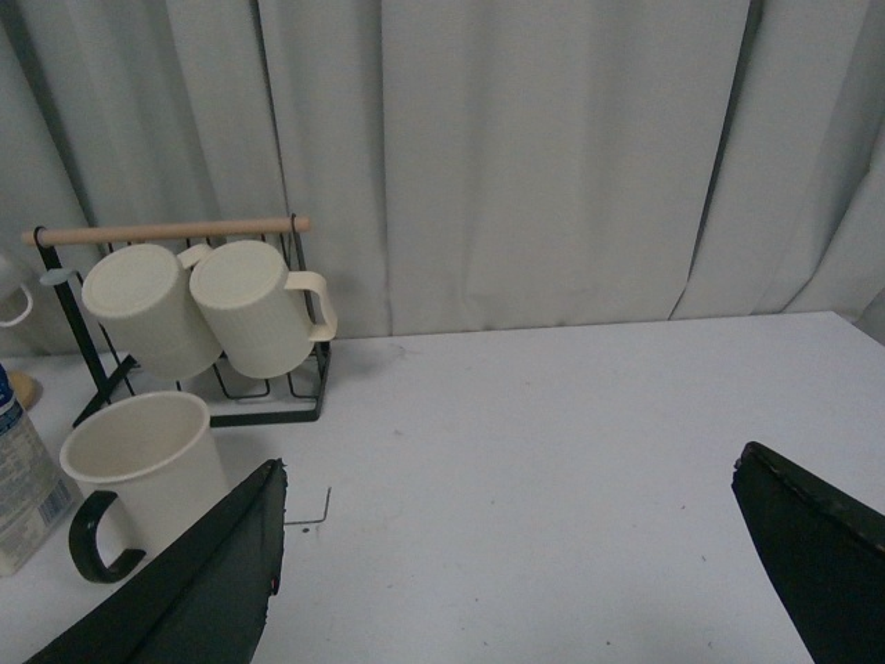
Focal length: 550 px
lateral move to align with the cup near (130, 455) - left: 0.249 metres
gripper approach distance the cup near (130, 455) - 0.242 metres
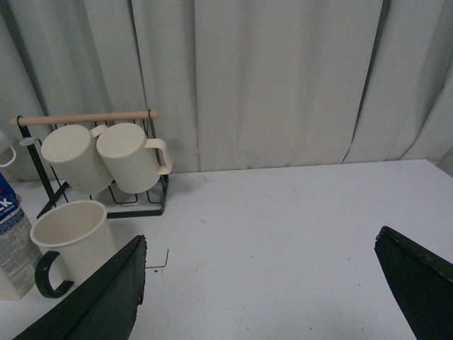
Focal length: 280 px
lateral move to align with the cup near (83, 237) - left: 0.189 metres
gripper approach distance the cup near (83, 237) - 0.189 metres
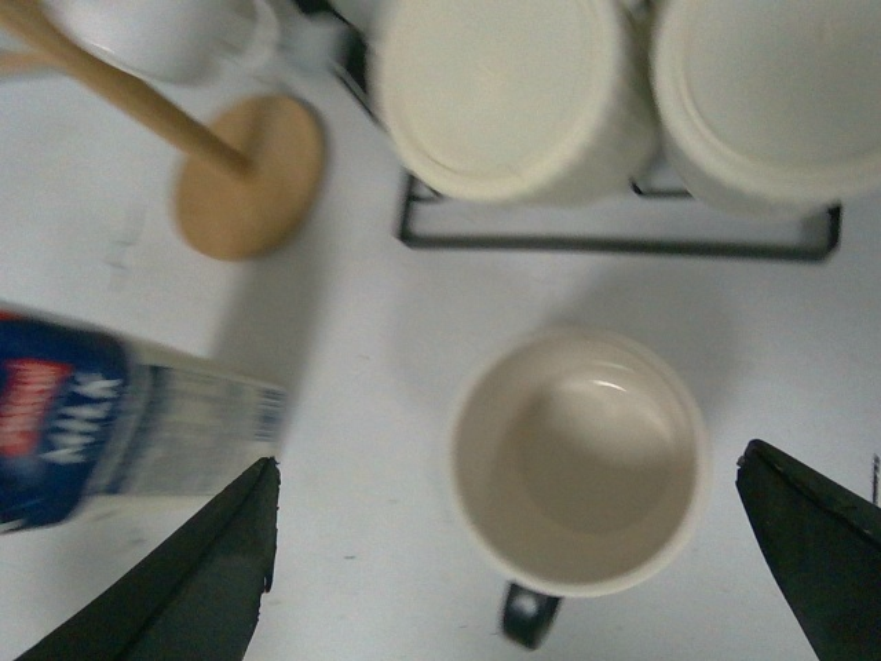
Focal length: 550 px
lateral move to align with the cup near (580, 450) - right: 0.062 metres
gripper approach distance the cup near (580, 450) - 0.135 metres
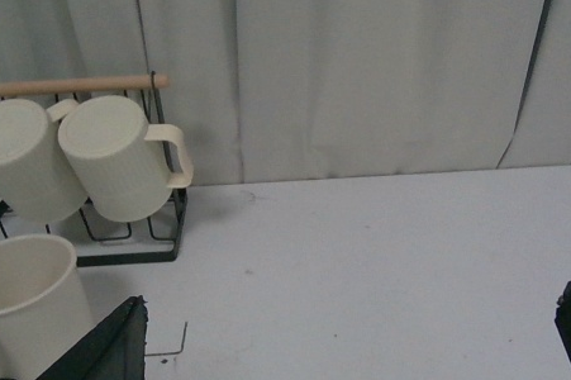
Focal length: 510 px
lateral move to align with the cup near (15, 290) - left: 0.244 metres
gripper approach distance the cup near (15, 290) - 0.249 metres
